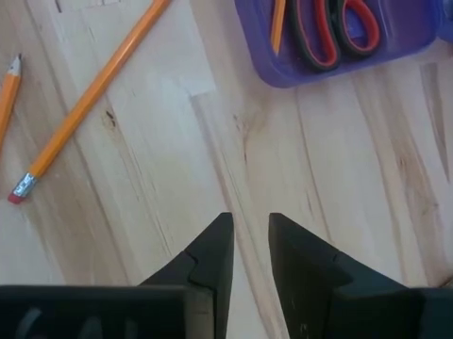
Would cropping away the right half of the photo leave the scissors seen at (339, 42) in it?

no

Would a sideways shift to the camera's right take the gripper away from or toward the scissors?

toward

